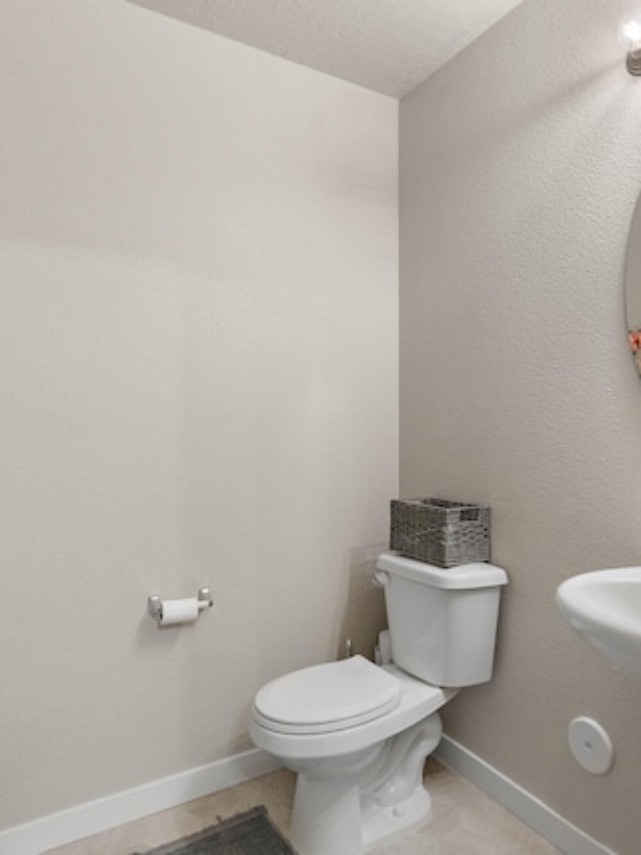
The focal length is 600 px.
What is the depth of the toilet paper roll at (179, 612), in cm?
186.5
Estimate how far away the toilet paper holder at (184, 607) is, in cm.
189.4
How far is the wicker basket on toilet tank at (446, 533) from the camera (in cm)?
196.5
